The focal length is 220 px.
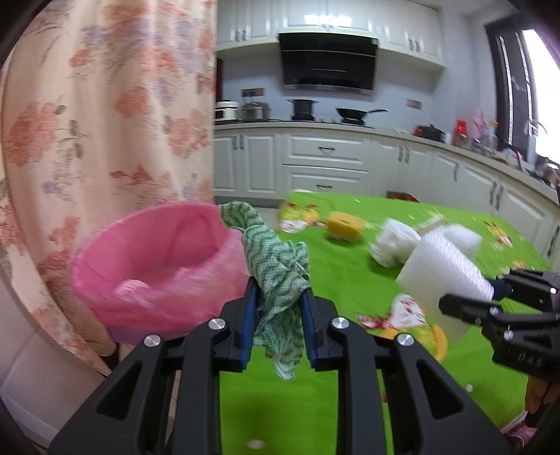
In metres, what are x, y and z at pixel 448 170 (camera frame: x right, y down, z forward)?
(1.252, -0.443, 1.189)

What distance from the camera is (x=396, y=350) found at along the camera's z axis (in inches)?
2.40

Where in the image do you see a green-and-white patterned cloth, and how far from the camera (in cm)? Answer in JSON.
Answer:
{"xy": [278, 269], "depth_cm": 10.8}

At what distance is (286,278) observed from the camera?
0.107 meters

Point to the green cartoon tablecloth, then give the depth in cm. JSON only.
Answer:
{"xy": [350, 280], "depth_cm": 28.0}

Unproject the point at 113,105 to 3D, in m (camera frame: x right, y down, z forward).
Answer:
(-0.317, -0.239, 0.268)

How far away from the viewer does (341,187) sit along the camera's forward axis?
1.744 m

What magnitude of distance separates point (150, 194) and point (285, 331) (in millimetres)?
423

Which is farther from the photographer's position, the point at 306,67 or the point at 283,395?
the point at 306,67

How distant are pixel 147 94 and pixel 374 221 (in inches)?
21.61

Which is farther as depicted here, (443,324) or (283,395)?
(283,395)

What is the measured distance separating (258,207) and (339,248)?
5.579 feet

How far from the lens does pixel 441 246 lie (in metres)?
0.134

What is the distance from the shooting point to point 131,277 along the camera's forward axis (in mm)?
308

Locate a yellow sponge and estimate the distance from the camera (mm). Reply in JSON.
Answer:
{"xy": [345, 225], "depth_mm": 351}

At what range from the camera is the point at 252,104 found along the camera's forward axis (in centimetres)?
177.8

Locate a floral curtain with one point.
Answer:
(104, 122)

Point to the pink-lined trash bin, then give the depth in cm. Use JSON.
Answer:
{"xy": [157, 265], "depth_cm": 35.5}

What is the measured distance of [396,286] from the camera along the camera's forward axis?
0.262 meters

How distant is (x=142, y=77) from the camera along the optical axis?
282mm

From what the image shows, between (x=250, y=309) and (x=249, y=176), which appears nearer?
(x=250, y=309)

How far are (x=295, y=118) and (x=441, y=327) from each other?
6.383 feet
